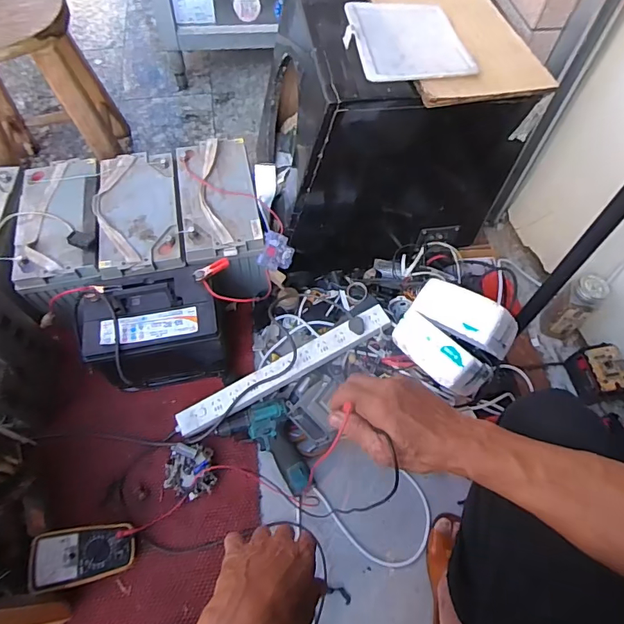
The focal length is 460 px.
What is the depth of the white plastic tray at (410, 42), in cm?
78.3
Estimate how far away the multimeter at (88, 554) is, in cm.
82.0
